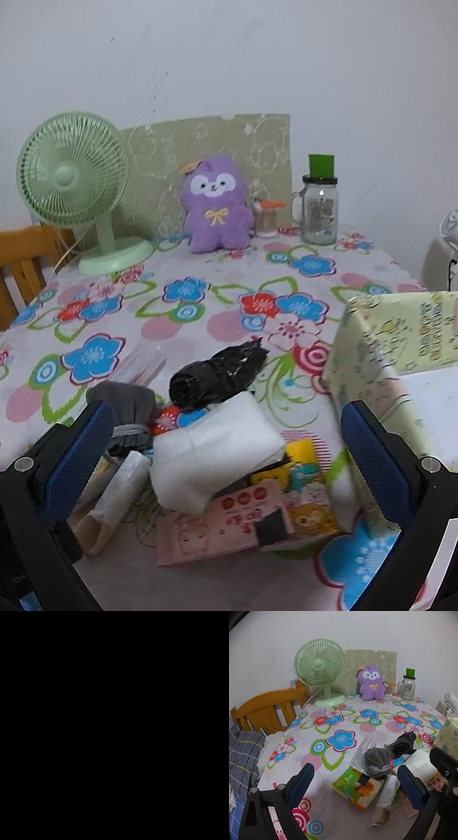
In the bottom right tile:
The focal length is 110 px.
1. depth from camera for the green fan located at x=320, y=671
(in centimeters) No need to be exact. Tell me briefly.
The camera sees the green fan located at x=320, y=671 at a depth of 39 cm.
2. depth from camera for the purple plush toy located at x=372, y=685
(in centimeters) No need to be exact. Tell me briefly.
The camera sees the purple plush toy located at x=372, y=685 at a depth of 51 cm.
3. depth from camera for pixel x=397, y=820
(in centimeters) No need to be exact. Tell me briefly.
The camera sees pixel x=397, y=820 at a depth of 11 cm.
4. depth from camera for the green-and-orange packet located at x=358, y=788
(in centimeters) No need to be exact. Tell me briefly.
The camera sees the green-and-orange packet located at x=358, y=788 at a depth of 15 cm.
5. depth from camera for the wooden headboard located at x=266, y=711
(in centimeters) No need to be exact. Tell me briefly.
The camera sees the wooden headboard located at x=266, y=711 at a depth of 69 cm.
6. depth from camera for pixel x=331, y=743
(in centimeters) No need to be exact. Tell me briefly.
The camera sees pixel x=331, y=743 at a depth of 29 cm.
